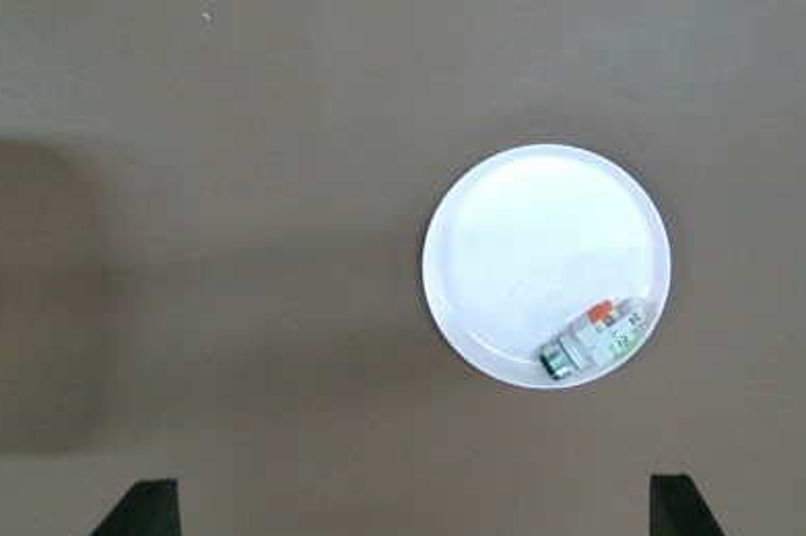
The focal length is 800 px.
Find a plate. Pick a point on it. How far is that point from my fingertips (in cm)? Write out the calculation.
Where the fingertips would meet: at (415, 491), depth ~ 16.4 cm
Plate: at (543, 233), depth ~ 60.7 cm
Forward = object depth - fingertip depth = 60.7 - 16.4 = 44.3 cm
Right of the fingertips ~ 6.8 cm
Down from the fingertips ~ -3.5 cm
Distance = sqrt(forward**2 + right**2 + down**2) = sqrt(44.3**2 + 6.8**2 + (-3.5)**2) = 45.0 cm
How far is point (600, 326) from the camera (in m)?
0.58
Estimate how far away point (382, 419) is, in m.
0.63
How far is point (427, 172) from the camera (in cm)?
60.9
